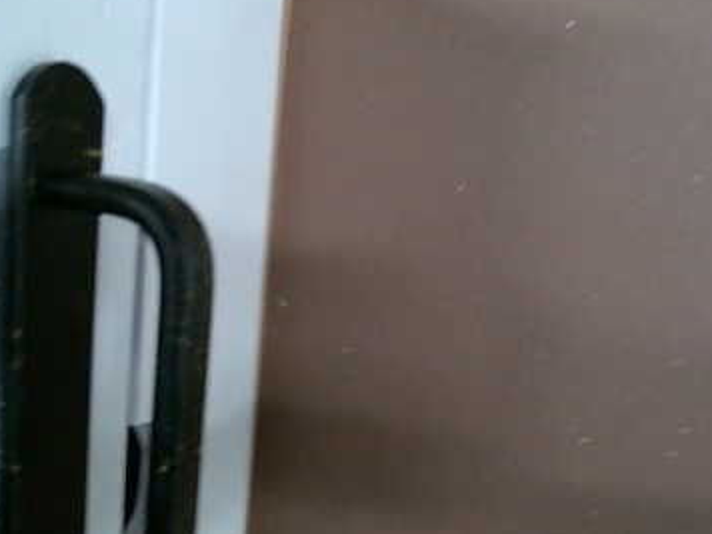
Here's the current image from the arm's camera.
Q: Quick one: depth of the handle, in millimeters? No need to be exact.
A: 139 millimeters.
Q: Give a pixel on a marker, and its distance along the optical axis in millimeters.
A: I'd need a view that shows the marker, and this one doesn't.
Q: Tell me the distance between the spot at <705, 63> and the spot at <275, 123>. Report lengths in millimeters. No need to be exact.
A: 159 millimeters.
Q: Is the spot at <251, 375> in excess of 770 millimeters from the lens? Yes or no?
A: No.
